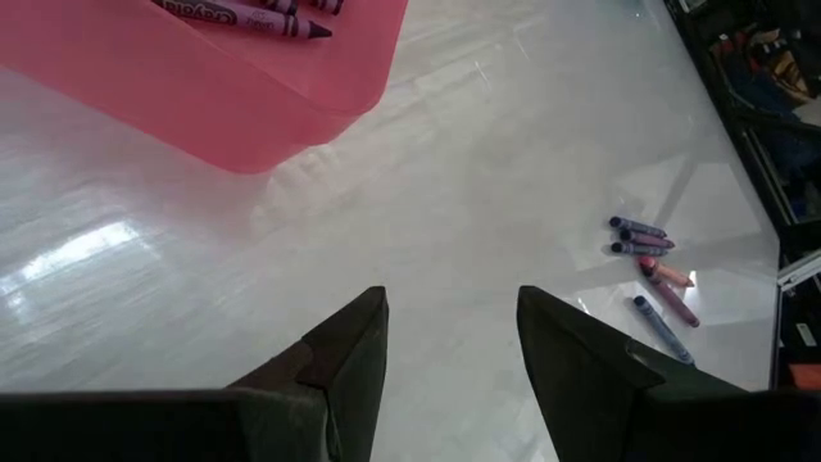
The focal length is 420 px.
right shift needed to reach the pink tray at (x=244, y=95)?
no
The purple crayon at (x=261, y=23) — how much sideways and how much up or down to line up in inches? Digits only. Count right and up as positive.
(-3.0, 3.2)
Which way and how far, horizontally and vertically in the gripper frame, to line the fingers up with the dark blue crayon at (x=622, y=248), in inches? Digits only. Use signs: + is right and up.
(6.6, -3.0)
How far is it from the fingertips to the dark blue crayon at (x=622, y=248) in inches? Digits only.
11.6
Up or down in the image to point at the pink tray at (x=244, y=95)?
up
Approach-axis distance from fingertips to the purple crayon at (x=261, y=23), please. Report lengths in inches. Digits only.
4.0
